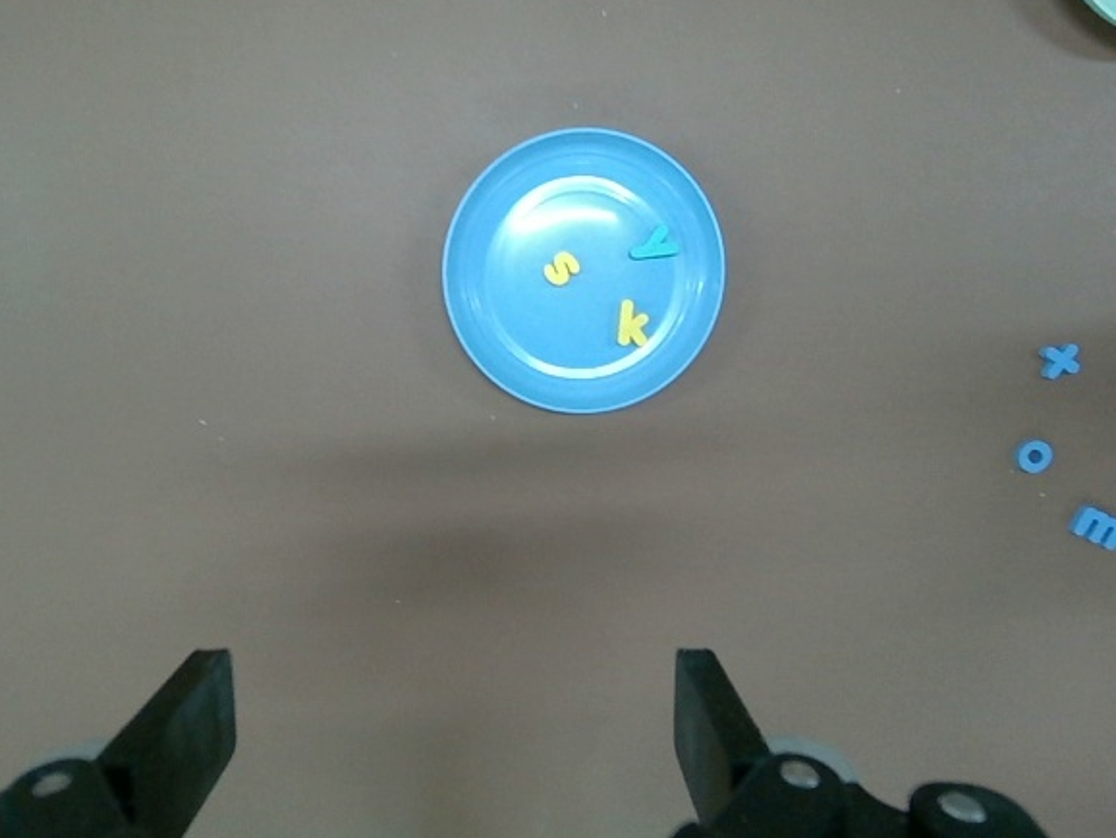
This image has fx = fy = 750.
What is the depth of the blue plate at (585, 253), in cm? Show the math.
True span ~ 19.7 cm
Edges: (583, 128), (583, 412)
Apparent span = 412 - 128 = 284 px
Depth = focal length * true span / apparent span = 750 * 19.7 / 284 = 52.0 cm
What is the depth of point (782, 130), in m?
0.53
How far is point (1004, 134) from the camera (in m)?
0.54
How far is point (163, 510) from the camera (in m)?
0.57
